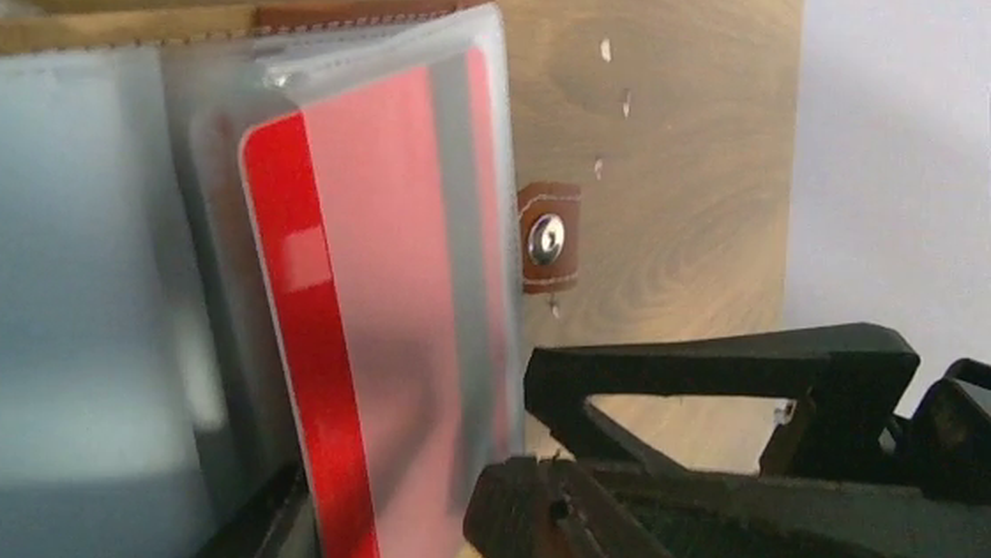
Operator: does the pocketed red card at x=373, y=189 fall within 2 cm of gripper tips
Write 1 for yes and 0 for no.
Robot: 0
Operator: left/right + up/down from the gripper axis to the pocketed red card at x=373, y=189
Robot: left: 0.7 cm, up: 4.1 cm
